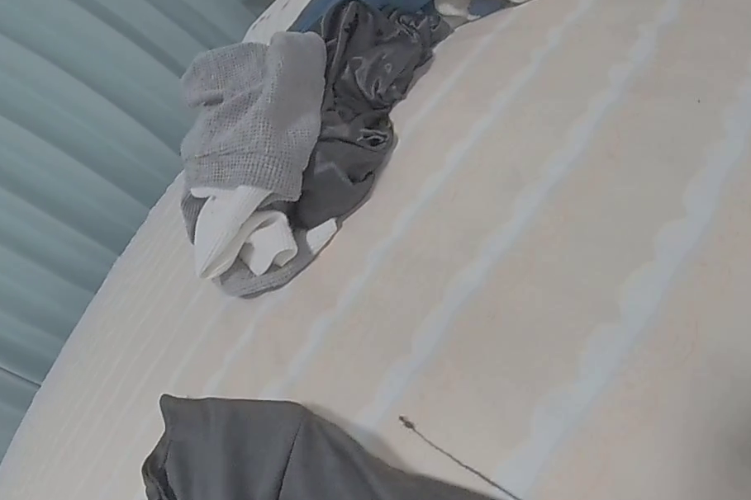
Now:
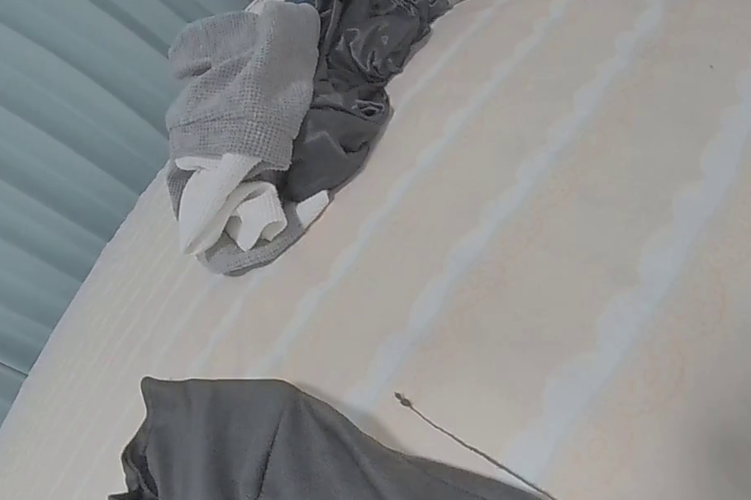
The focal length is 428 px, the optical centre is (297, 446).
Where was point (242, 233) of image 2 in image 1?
[255, 259]
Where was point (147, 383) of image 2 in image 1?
[166, 400]
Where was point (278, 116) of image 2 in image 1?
[288, 150]
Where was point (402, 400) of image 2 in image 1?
[406, 423]
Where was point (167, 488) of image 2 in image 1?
[187, 499]
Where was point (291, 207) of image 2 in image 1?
[301, 235]
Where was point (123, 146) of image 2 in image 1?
[134, 161]
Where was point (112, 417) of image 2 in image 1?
[130, 428]
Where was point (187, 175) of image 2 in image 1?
[200, 202]
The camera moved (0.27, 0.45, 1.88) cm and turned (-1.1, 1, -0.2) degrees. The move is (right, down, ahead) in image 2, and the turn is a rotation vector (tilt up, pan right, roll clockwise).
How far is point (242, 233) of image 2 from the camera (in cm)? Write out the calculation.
In image 1: (255, 259)
Lens distortion: too large to triangulate
Depth by eye ≈ 29.0 cm
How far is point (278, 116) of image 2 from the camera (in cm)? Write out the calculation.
In image 1: (288, 150)
Lens distortion: too large to triangulate
Depth by eye ≈ 22.4 cm
